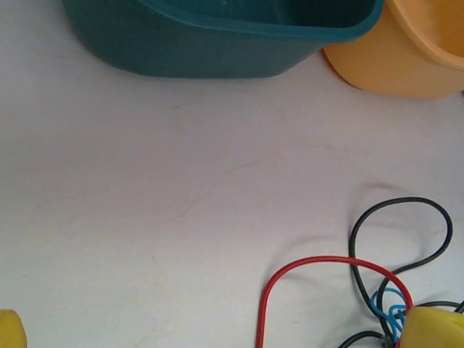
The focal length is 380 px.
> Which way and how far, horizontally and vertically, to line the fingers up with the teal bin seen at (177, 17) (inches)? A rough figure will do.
Left by 0 in, up by 3 in
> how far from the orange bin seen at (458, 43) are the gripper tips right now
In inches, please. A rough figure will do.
~13 in
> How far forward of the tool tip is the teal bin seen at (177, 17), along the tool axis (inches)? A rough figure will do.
~3 in
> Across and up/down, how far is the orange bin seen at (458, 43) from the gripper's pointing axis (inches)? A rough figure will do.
Right by 8 in, up by 2 in
